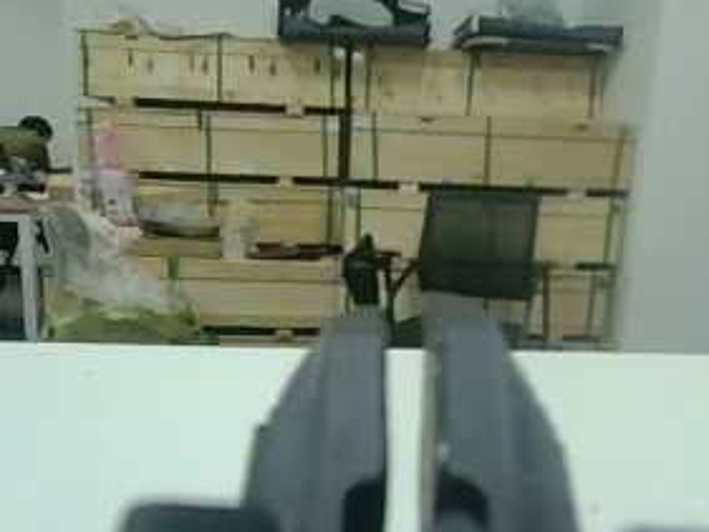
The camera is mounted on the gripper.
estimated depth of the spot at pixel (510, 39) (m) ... 2.75
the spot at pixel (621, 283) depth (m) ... 2.63
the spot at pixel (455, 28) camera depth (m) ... 3.04
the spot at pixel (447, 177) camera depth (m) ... 2.69
